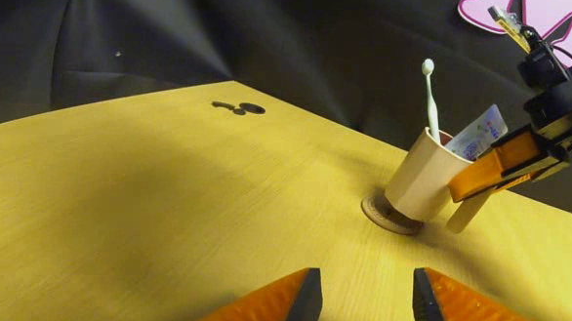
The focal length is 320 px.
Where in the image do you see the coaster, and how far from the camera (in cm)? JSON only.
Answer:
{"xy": [391, 215], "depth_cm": 37.8}

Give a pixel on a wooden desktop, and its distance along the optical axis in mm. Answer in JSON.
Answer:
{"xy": [141, 215], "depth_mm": 274}

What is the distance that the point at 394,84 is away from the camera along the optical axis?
0.588 metres

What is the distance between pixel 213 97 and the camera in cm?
61.3

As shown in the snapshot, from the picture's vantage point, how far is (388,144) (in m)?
0.670

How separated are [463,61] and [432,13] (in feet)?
0.409

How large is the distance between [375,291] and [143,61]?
0.728 m

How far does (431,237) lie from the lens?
370 millimetres

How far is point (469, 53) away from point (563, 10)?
0.232 metres

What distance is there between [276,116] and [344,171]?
0.212m

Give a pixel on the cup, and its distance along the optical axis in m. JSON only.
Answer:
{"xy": [424, 178], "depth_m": 0.336}

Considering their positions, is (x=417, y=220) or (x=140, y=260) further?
(x=417, y=220)

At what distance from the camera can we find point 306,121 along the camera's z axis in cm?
64.9

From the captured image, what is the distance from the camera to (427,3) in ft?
1.524

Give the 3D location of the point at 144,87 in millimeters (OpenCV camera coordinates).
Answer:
(-366, -191, 714)

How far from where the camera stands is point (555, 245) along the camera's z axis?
400 millimetres

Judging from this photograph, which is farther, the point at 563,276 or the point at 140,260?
the point at 563,276

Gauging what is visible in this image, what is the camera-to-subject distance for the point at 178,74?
71.5cm

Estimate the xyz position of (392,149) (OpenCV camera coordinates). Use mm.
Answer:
(232, -25, 652)

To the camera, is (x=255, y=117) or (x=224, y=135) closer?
(x=224, y=135)
